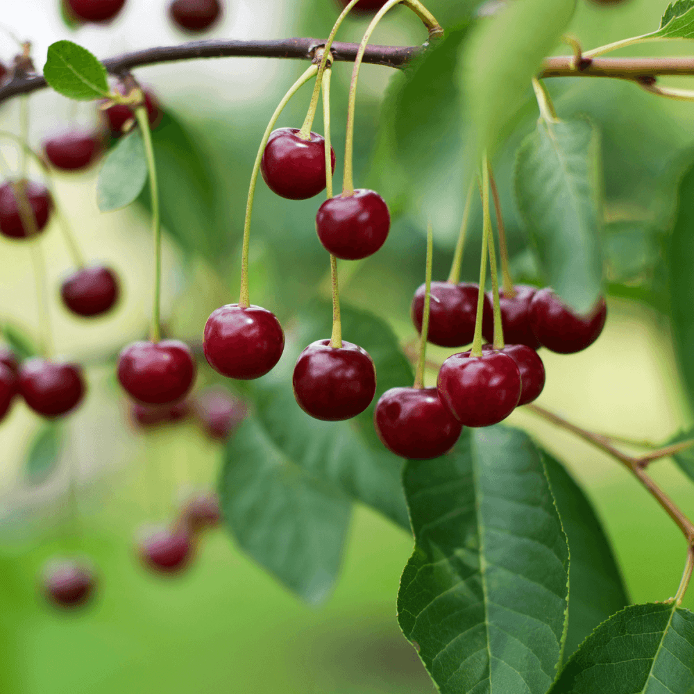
- Give me the range from the camera to the dark red cherry at <334, 380>.
(a) 408 mm (b) 223 mm (c) 67 mm (d) 122 mm
- b
- Give me the range from the camera to the cherry stem at <255, 178>.
(a) 219 mm (b) 102 mm (c) 47 mm (d) 22 mm
- a
- Give me the range from the camera to the cherry at <415, 423>.
(a) 90 mm (b) 144 mm (c) 230 mm (d) 57 mm
- c
- Give me the range from the camera to point <341, 470>.
(a) 74 mm (b) 149 mm (c) 605 mm (d) 301 mm
- d
- Give me the range from the camera to point <61, 403>.
(a) 156 mm (b) 605 mm (c) 307 mm (d) 1193 mm
- c
- Give me the range from the camera to point <468, 308>.
(a) 416 mm (b) 245 mm
- b
- Give the depth of point <304, 183> relative to the camera.
(a) 644 mm (b) 372 mm (c) 215 mm (d) 1114 mm
- c
